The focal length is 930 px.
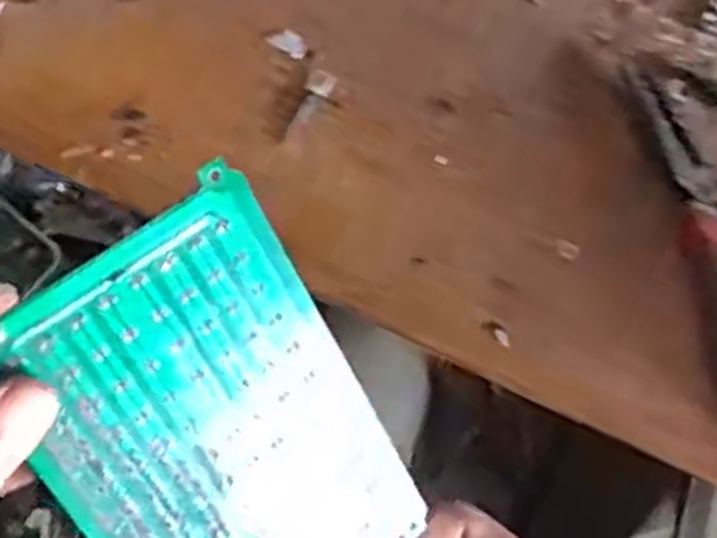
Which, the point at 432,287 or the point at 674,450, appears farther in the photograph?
the point at 432,287

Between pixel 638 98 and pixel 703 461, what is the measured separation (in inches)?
5.48

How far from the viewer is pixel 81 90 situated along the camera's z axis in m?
0.389

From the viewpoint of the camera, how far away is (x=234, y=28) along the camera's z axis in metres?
0.389

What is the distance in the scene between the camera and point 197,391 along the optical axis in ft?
0.830

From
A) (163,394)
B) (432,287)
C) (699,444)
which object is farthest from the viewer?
(432,287)

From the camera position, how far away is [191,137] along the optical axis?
1.234 feet

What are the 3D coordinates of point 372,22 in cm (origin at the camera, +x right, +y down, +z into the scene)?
(0.6, -10.2, 38.3)

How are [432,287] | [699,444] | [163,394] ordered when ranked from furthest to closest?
[432,287]
[699,444]
[163,394]

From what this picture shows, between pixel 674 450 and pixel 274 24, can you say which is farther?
pixel 274 24

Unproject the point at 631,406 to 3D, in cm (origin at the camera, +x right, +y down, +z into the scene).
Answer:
(9.7, 4.9, 33.2)

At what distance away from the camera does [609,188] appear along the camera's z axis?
1.157 ft

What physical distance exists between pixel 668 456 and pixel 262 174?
18.3cm

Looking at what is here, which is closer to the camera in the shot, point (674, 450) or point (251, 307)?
point (251, 307)

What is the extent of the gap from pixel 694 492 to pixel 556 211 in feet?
0.625

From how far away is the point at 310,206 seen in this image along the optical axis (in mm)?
368

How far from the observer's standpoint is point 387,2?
15.17 inches

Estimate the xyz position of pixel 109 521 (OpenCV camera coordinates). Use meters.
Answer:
(-0.065, 0.066, 0.249)

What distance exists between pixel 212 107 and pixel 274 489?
0.172 meters

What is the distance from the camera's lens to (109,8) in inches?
15.65

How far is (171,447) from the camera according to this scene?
0.253 meters

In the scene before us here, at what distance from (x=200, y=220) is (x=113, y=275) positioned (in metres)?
0.026
